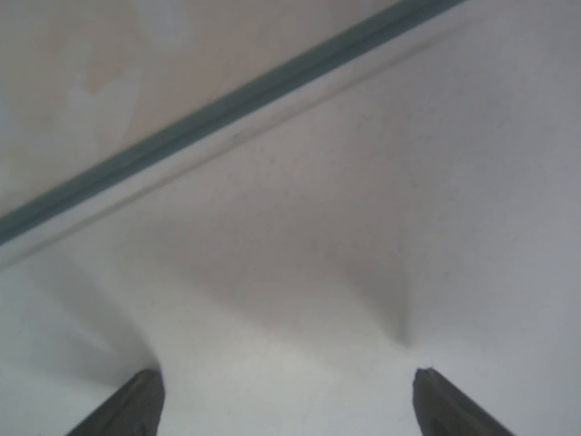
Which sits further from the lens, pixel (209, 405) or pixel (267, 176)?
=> pixel (209, 405)
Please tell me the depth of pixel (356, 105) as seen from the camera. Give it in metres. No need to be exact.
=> 0.08 metres
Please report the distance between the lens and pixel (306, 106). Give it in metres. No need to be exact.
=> 0.07 metres
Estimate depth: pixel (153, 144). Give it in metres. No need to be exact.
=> 0.07 metres
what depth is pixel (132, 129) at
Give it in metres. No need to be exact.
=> 0.07 metres
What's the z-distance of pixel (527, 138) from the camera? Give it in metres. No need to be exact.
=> 0.09 metres
